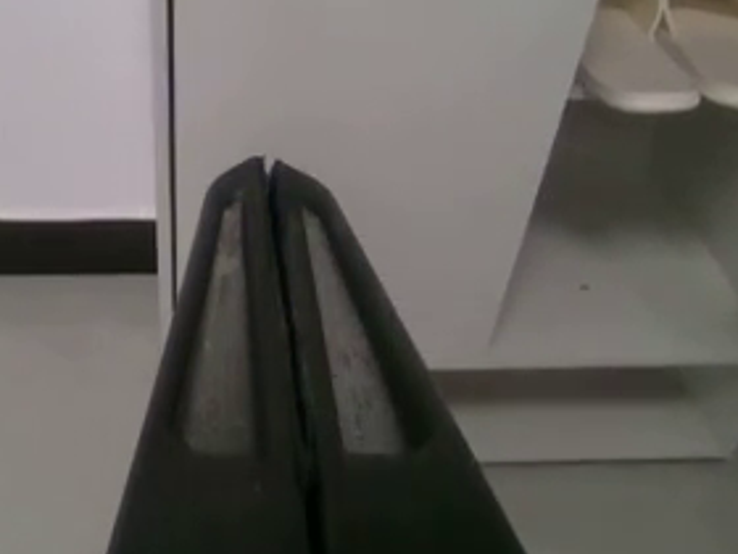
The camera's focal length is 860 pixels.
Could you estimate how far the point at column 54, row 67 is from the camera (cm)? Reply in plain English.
Measured from the camera, the point at column 54, row 67 is 62.3 centimeters away.
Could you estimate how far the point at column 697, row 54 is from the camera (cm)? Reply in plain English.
The photo places the point at column 697, row 54 at a depth of 53.9 centimeters.
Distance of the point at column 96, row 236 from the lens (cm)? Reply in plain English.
The point at column 96, row 236 is at a depth of 72.2 centimeters.
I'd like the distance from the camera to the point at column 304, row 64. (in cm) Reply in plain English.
The camera depth at the point at column 304, row 64 is 41.2 centimeters.
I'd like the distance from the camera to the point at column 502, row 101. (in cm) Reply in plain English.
The point at column 502, row 101 appears at a camera distance of 45.3 centimeters.
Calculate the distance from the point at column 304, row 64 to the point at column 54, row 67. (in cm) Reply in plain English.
Going straight from the point at column 304, row 64 to the point at column 54, row 67 covers 30.2 centimeters.
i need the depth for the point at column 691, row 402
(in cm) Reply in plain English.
The z-distance from the camera to the point at column 691, row 402 is 73.3 centimeters.
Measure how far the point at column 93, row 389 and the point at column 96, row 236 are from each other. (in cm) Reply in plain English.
The point at column 93, row 389 and the point at column 96, row 236 are 13.9 centimeters apart.
